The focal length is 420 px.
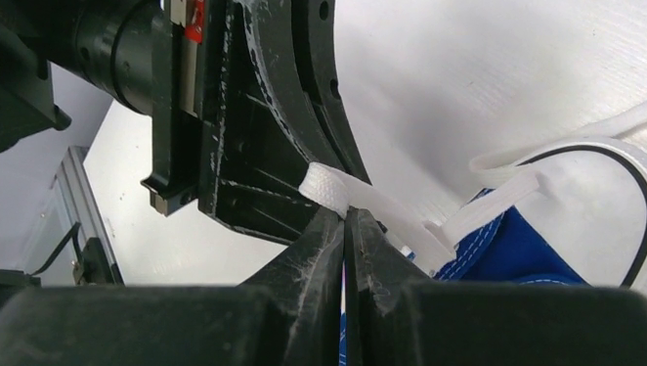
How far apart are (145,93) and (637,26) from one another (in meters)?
0.244

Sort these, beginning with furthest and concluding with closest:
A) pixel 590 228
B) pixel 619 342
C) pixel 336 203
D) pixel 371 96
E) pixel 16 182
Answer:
pixel 16 182 → pixel 371 96 → pixel 590 228 → pixel 336 203 → pixel 619 342

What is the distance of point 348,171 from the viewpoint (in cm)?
17.6

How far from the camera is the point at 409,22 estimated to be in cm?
30.0

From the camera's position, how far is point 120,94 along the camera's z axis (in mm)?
192

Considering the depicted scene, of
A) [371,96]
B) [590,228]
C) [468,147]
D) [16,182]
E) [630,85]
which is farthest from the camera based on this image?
[16,182]

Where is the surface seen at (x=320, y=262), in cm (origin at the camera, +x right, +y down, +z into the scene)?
(-0.1, 1.8, 9.7)

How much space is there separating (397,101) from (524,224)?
0.139m

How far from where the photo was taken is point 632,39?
0.205 meters

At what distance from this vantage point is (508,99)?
0.245m

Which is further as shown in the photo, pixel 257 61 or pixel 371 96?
pixel 371 96

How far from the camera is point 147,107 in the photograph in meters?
0.188

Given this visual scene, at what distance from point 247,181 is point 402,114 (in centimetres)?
15.0

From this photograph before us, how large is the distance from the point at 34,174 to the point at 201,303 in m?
0.796

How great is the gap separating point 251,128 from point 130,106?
0.065 m

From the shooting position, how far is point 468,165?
25.7 cm

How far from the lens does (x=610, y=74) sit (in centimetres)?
21.0

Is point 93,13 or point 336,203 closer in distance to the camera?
point 336,203

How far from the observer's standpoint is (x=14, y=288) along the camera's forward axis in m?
0.454

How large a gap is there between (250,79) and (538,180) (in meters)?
0.138

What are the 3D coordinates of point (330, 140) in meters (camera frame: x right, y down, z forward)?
(0.003, -0.018, 0.174)

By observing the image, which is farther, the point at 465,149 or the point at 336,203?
the point at 465,149

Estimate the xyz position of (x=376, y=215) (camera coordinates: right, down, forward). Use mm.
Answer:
(20, 12, 155)
